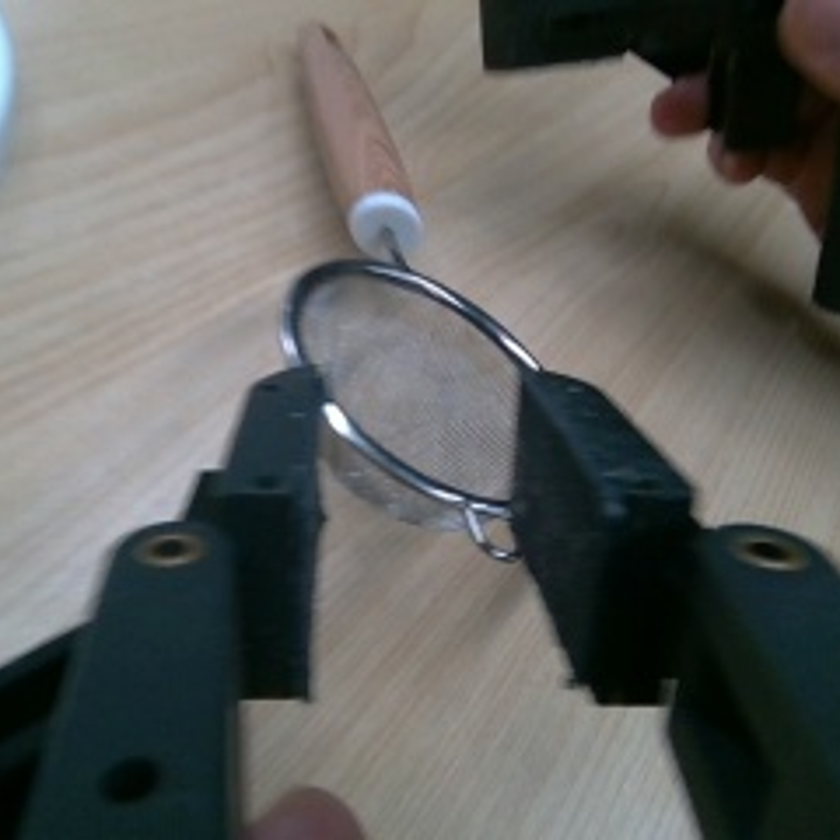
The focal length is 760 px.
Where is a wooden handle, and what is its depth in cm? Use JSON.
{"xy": [362, 155], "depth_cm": 20.3}
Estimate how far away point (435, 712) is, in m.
0.143
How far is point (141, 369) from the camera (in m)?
0.169
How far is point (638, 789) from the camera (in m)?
0.147
